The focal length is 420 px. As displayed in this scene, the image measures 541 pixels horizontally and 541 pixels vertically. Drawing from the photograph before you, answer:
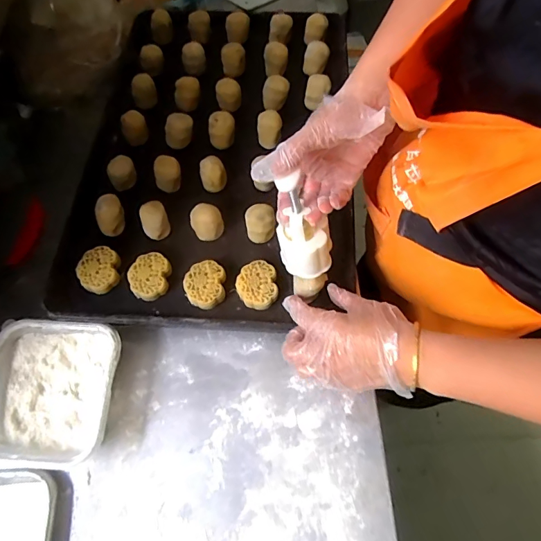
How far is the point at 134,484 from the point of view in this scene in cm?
54.6

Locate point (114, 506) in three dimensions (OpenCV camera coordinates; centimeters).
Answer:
(-18.3, 27.1, 53.8)

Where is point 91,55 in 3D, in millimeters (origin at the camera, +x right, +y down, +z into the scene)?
(-323, -391, 706)

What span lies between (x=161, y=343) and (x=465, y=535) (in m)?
1.167

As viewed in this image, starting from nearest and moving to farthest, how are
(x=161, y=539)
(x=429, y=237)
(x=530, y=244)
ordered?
(x=530, y=244)
(x=429, y=237)
(x=161, y=539)

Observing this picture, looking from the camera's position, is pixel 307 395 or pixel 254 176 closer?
pixel 254 176

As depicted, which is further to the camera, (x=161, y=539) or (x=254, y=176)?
(x=161, y=539)

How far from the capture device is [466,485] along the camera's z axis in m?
1.342

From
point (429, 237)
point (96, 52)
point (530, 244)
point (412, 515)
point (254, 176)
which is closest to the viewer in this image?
point (530, 244)

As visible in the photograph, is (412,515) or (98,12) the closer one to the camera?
(98,12)

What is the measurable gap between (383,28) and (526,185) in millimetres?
234

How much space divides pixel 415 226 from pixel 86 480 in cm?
49.3

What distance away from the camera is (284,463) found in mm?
545

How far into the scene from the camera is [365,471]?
54.0 centimetres

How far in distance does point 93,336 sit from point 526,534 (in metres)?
1.327

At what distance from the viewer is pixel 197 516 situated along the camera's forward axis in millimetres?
530

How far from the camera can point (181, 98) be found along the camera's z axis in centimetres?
65.7

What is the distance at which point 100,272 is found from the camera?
56.1cm

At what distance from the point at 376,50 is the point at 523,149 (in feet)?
0.671

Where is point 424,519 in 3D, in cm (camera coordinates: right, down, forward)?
(44.6, 70.2, 130.7)

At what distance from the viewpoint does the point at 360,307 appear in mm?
465

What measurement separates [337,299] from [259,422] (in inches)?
7.64

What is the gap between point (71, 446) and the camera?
0.530m
